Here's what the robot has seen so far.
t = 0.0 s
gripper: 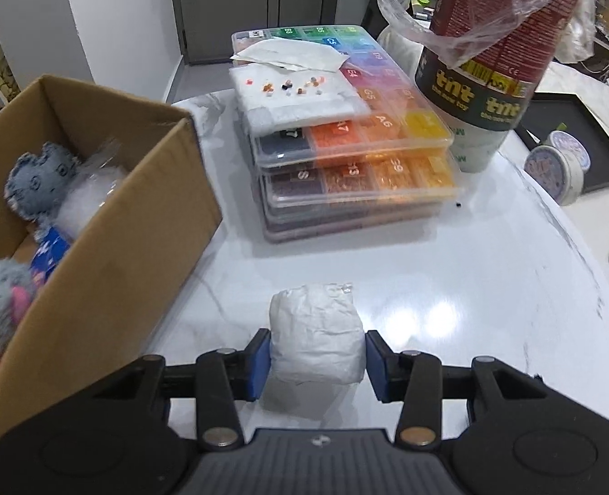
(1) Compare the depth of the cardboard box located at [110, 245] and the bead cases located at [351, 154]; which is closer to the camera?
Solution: The cardboard box
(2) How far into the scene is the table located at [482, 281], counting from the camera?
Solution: About 21.4 cm
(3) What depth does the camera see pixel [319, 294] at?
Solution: About 14.5 cm
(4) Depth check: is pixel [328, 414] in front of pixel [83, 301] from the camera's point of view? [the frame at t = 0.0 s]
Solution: No
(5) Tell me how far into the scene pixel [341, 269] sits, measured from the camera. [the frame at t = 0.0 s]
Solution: About 21.4 cm
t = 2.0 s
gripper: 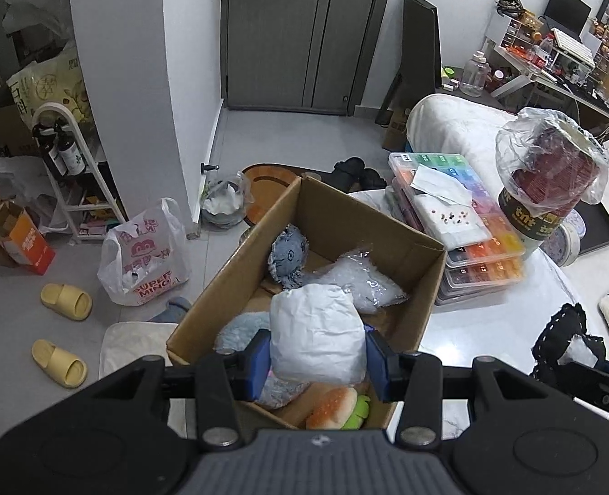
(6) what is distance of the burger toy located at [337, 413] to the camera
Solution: About 22.7 cm
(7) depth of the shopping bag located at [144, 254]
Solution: About 98.6 cm
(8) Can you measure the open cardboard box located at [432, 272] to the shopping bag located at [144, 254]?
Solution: About 93.5 cm
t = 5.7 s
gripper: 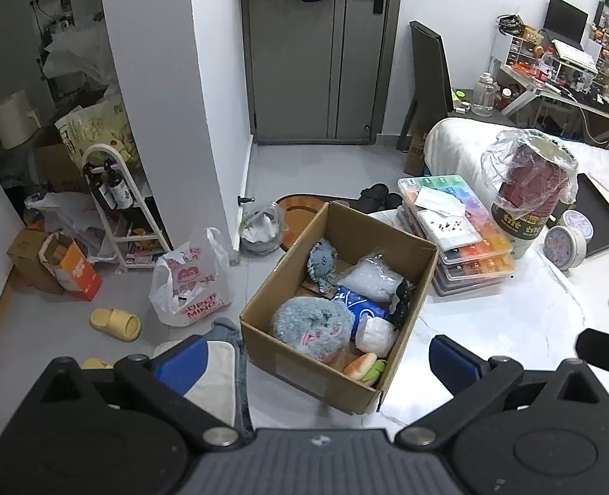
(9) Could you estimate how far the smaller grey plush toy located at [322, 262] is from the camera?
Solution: About 43.9 cm
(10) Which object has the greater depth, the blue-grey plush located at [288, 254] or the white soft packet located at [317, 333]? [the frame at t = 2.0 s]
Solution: The blue-grey plush
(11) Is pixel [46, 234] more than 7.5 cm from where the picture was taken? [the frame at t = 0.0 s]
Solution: Yes
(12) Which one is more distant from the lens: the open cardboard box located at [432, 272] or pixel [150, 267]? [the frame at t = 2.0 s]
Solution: Pixel [150, 267]
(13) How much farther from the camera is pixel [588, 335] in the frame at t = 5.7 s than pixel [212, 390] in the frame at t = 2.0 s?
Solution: 7.0 cm
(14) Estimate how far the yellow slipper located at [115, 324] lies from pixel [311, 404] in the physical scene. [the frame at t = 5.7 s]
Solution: About 104.4 cm
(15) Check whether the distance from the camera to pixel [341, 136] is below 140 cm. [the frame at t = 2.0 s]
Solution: No
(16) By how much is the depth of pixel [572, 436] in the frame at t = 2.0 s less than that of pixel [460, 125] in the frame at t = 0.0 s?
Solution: 18.5 cm
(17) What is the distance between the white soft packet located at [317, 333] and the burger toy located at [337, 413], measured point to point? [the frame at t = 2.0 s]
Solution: About 12.9 cm
